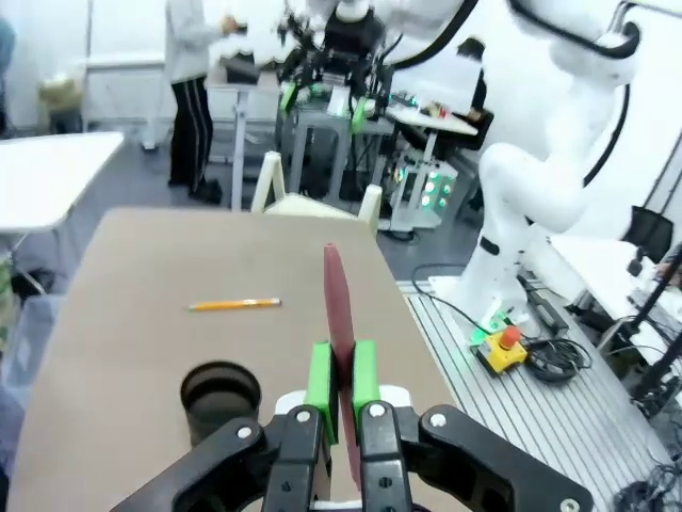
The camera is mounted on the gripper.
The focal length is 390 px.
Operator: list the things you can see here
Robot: there's a brown table, a pencil, a black cup, a gripper holding a thin reddish-brown object, white robot arms, a chair, other tables, cables and people in the background.
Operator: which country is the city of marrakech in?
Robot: marrakech is in morocco.
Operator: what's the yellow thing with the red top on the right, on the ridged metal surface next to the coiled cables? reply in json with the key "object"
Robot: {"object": "emergency stop button"}
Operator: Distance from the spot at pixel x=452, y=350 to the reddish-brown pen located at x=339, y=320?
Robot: roughly 730 mm
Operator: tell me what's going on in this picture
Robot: a gripper with green-padded fingers holds a thin reddish object over a brown table in a busy robotics lab.
